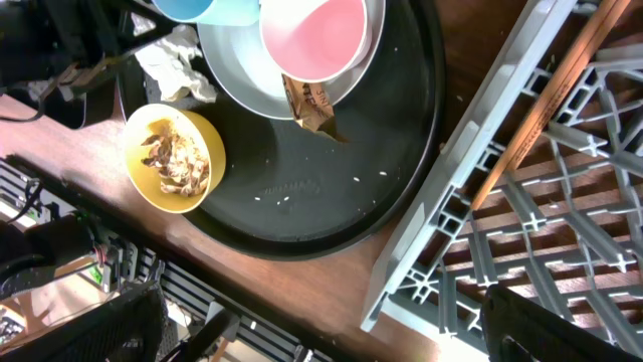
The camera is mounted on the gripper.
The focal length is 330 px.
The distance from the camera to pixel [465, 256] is 31.3 cm.
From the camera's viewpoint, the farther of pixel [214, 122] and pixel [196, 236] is pixel [196, 236].
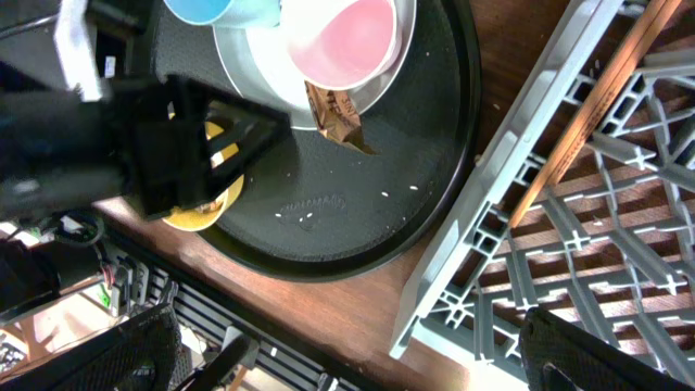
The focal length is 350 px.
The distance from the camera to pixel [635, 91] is 23.8 cm.
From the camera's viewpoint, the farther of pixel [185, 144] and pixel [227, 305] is pixel [227, 305].
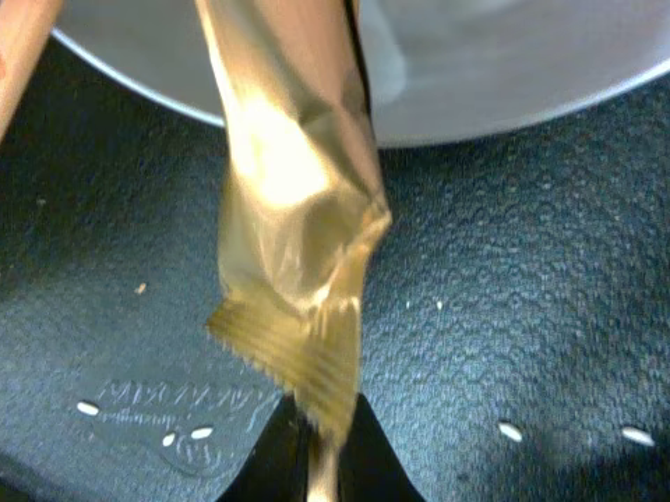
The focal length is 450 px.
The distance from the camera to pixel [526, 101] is 7.7 cm.
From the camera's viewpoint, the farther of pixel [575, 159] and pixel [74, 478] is pixel [74, 478].
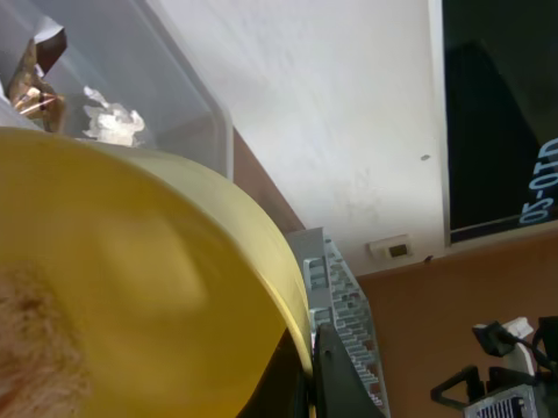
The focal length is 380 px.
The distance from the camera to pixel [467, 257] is 122.4 cm.
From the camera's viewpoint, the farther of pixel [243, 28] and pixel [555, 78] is pixel [555, 78].
